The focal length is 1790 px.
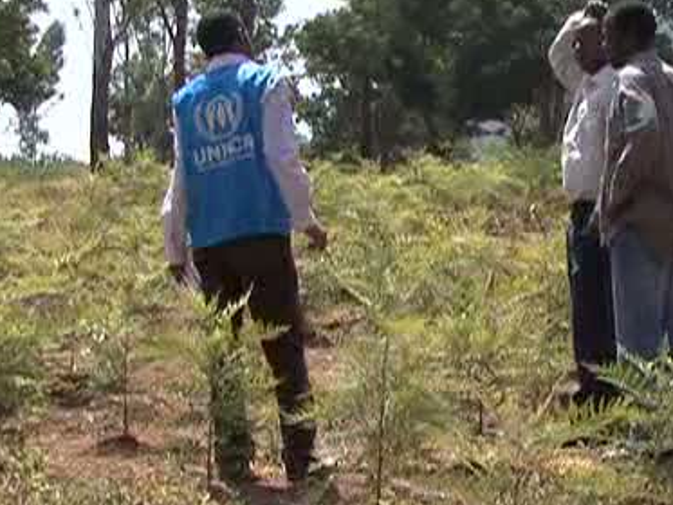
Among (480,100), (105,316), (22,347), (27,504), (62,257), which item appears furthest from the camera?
(480,100)

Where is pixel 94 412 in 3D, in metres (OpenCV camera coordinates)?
(-1.02, 0.67, 7.57)

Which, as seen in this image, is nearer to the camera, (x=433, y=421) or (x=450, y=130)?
(x=433, y=421)

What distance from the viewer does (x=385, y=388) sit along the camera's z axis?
17.4ft

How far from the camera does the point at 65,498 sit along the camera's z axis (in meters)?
5.30

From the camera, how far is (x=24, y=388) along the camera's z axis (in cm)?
649

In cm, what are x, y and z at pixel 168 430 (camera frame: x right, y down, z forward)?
(-66, 70, 710)

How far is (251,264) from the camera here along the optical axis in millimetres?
6245

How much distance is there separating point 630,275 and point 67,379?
9.22ft

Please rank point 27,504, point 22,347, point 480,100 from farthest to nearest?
1. point 480,100
2. point 22,347
3. point 27,504

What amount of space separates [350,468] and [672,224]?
144cm

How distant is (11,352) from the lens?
6.26m

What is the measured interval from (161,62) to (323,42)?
65.3 feet

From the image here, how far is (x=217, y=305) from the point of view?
623cm

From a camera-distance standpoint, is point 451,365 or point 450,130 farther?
point 450,130

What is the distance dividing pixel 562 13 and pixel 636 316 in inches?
1225

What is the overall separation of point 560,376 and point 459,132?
29.9m

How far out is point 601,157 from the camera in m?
6.75

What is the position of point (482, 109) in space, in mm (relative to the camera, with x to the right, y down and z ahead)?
(2949, -2897, 35953)

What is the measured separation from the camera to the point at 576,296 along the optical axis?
700 cm

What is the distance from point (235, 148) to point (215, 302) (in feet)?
1.99

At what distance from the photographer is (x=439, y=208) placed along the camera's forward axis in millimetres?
14335

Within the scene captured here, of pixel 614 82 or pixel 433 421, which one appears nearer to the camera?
pixel 433 421
